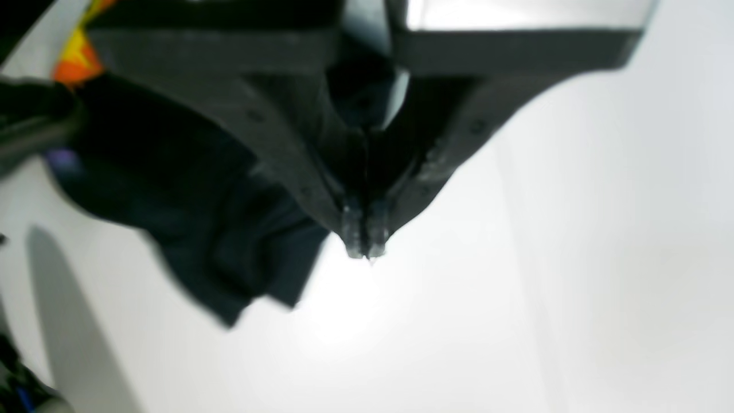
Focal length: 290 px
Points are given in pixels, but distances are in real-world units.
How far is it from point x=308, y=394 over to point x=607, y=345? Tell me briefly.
It comes to 259 millimeters.
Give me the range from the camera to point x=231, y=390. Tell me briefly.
Around 334 millimeters.
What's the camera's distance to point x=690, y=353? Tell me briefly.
Roughly 194 millimeters from the viewpoint.
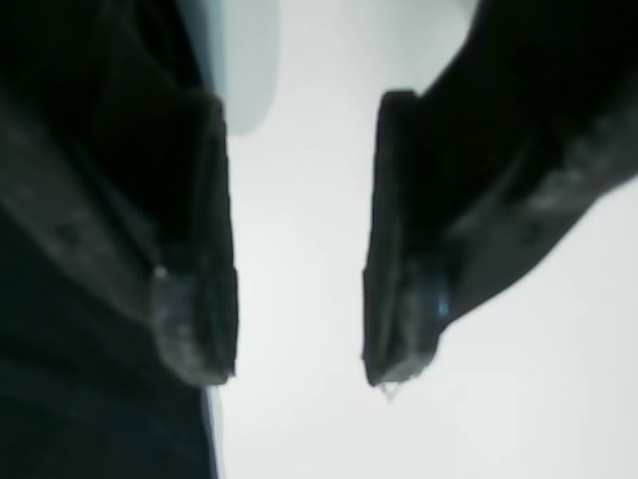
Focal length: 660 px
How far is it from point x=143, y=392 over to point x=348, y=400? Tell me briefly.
It comes to 85 millimeters.
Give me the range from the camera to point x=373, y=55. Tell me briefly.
Around 179 millimeters.
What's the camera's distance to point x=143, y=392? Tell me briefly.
Roughly 246 millimeters from the viewpoint.
